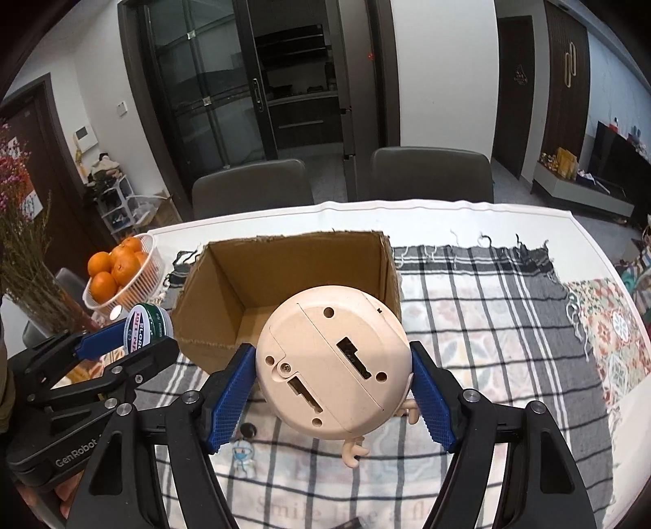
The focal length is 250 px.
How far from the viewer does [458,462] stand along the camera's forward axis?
0.156 ft

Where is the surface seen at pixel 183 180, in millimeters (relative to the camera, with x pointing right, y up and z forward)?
(-1077, 739, 1524)

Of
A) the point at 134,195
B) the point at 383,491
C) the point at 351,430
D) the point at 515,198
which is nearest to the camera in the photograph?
the point at 351,430

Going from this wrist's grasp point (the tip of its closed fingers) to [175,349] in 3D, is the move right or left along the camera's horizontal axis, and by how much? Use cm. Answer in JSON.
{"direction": "left", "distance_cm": 9.6}

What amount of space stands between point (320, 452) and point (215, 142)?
1.684 m

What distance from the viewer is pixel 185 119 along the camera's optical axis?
3.829 ft

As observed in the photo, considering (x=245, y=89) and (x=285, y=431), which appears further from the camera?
(x=245, y=89)

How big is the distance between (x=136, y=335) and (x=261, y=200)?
1.891 feet

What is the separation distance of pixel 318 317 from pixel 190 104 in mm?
1716

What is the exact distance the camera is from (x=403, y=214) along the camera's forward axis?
0.553m

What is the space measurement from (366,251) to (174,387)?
359 mm

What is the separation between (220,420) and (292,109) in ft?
11.166

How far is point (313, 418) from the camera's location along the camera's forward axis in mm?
94

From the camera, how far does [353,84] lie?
3.712 ft

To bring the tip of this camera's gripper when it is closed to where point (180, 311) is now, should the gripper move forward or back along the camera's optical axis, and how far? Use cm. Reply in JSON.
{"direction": "forward", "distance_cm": 11.3}

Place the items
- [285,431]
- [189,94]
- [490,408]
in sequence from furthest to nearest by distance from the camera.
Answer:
[189,94], [285,431], [490,408]

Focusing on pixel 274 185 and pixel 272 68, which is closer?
pixel 274 185

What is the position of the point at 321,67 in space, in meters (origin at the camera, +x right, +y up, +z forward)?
(-0.107, 2.768, 2.397)

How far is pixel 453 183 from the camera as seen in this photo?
59.2cm

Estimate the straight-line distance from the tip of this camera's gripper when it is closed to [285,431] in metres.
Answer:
0.219

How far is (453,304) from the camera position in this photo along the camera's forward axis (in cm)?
37.1

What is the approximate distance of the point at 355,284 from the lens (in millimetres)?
340

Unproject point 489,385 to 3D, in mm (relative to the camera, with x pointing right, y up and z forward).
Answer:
(220, -144, 271)

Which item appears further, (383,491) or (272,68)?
(272,68)

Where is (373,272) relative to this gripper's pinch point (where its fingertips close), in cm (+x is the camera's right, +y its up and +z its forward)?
(5.5, 4.7, 19.1)

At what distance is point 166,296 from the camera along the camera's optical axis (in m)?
0.464

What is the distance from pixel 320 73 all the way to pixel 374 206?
3.166 metres
